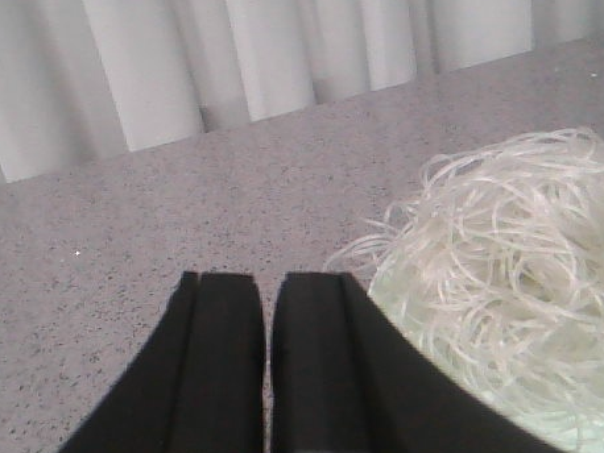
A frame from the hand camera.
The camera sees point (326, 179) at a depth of 0.53 metres.
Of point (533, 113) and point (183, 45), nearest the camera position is point (533, 113).
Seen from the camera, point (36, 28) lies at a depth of 0.62 metres.
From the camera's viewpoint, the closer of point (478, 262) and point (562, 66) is point (478, 262).
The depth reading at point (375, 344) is 0.09 metres.
